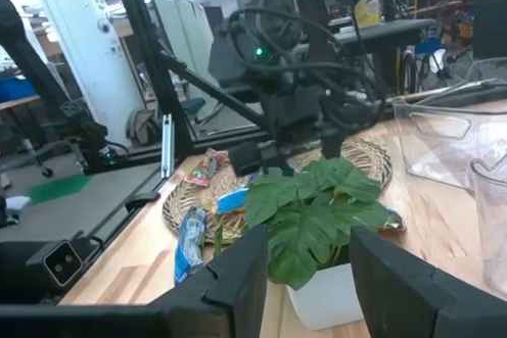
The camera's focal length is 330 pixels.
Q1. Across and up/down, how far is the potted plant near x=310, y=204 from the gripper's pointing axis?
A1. 10 millimetres to the right; 35 millimetres down

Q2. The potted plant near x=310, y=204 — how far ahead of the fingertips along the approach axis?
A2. 101 millimetres

